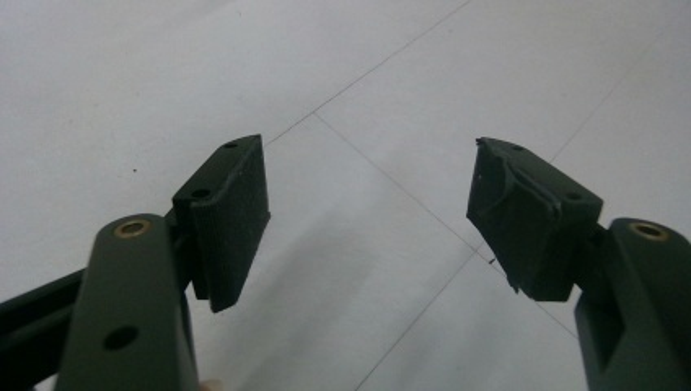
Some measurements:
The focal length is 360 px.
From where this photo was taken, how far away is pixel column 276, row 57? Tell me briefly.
Around 17.8 cm.
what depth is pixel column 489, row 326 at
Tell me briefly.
Around 12.2 cm.
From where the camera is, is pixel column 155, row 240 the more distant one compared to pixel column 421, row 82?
No
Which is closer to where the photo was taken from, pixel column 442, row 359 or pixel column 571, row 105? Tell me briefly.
The closer one is pixel column 442, row 359.
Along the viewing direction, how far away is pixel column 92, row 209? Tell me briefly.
13.6 cm from the camera.
